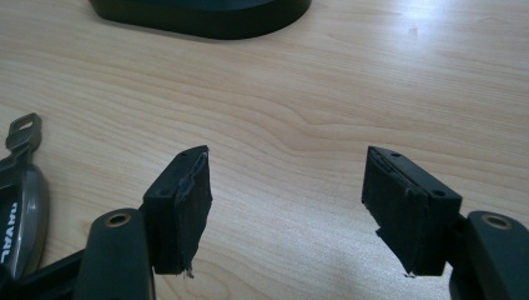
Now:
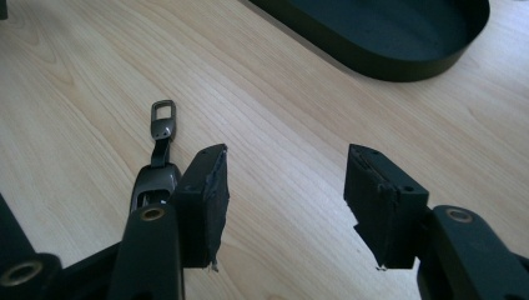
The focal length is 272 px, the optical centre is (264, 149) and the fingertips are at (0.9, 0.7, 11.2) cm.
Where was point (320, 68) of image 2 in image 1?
[187, 47]
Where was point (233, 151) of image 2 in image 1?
[106, 136]
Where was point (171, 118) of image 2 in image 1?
[30, 127]
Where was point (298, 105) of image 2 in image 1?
[170, 79]
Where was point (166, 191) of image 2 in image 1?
[12, 188]
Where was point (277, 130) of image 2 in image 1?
[151, 104]
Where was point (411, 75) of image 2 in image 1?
[273, 25]
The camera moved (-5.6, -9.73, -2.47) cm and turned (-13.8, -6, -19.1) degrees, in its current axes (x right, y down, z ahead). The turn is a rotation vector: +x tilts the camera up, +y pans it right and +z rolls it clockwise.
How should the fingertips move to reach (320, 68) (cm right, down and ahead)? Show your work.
Match in image 1: (187, 47)
Lens distortion: small
With the camera's turn undone = (187, 47) rotated by (13.8, 6, 19.1) degrees = (261, -51)
Disparity in y = -51 − 68 = -119 px
Pixels from centre = -51 − 149 = -200 px
Depth = (focal length × move down − pixels from centre × move ahead) ÷ disparity = (272 × (-9.73) − (-200) × (-2.47)) ÷ (-119) = (-2646.56 − 494) ÷ (-119) = -3140.56 ÷ (-119) = 26.4 cm
Right of the camera = (x − centre x) × depth ÷ focal length = (320 − 264) × 26.4 ÷ 272 = 5.4 cm
Down from the camera = (y − centre y) × depth ÷ focal length = (68 − 149) × 26.4 ÷ 272 = -7.9 cm
From the fingertips = (right, down, depth) − fingertips = (5.4, -7.9, 26.4) − (0.9, 0.7, 11.2) = (4.5, -8.6, 15.2) cm
Between the fingers? no
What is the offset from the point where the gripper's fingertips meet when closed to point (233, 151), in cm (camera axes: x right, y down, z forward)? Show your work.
Match in image 1: (106, 136)
Lens distortion: small
With the camera's turn undone = (106, 136) rotated by (13.8, 6, 19.1) degrees = (157, 24)
Disparity in y = 24 − 151 = -127 px
Pixels from centre = 24 − 149 = -125 px
Depth = (focal length × move down − pixels from centre × move ahead) ÷ disparity = (272 × (-9.73) − (-125) × (-2.47)) ÷ (-127) = (-2646.56 − 308.75) ÷ (-127) = -2955.31 ÷ (-127) = 23.3 cm
Right of the camera = (x − centre x) × depth ÷ focal length = (233 − 264) × 23.3 ÷ 272 = -2.7 cm
Down from the camera = (y − centre y) × depth ÷ focal length = (151 − 149) × 23.3 ÷ 272 = 0.2 cm
From the fingertips = (right, down, depth) − fingertips = (-2.7, 0.2, 23.3) − (0.9, 0.7, 11.2) = (-3.6, -0.5, 12.1) cm
Between the fingers? no
